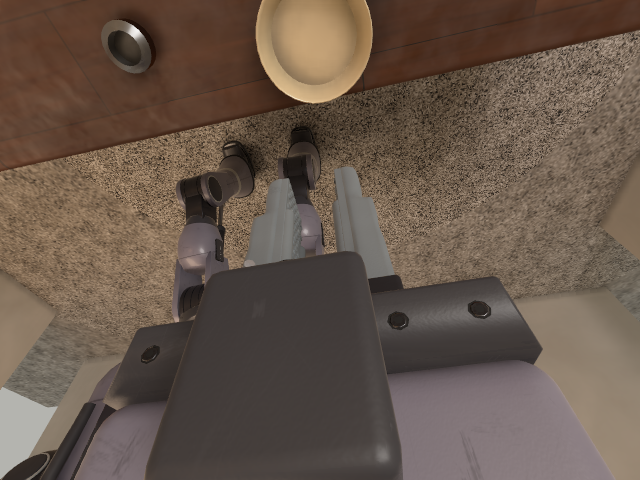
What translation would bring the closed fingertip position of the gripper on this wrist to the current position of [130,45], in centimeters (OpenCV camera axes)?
(-25.2, -23.8, 24.3)

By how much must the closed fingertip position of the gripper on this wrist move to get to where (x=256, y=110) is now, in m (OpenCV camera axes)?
(-0.097, -0.180, 0.310)

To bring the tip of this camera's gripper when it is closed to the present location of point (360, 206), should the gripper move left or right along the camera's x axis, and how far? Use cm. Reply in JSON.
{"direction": "right", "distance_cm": 1.8}

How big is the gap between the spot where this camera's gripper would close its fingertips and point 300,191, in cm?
69.3

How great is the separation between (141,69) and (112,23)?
0.176 feet

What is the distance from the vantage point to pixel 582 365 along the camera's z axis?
1691 mm

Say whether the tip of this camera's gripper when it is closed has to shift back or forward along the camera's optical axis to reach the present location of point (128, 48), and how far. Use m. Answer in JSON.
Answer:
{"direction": "forward", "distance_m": 0.245}

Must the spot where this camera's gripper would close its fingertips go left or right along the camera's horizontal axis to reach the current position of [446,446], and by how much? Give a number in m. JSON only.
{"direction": "right", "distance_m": 0.022}

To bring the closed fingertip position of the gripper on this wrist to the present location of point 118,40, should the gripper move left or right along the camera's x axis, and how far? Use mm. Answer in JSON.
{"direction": "left", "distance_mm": 265}

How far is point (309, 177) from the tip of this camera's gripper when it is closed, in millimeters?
714

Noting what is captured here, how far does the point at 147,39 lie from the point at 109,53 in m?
0.054

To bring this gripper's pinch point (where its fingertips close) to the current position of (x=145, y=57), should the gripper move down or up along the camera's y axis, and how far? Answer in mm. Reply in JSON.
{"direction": "up", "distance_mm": 220}

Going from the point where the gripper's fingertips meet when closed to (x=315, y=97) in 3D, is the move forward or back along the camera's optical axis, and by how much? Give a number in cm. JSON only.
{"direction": "forward", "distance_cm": 27.4}

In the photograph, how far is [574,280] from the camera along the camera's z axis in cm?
195.6

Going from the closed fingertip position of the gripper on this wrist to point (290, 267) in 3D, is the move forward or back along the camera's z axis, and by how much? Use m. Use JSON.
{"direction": "back", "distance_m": 0.101}

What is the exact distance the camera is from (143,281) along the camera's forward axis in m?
1.830

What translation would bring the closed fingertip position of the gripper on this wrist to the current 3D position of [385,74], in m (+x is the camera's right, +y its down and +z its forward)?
(0.098, -0.220, 0.282)

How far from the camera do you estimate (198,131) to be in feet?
4.045

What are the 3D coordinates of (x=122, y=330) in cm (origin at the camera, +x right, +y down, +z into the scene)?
(-143.8, 65.9, 217.3)

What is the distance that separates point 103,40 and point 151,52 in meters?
0.056
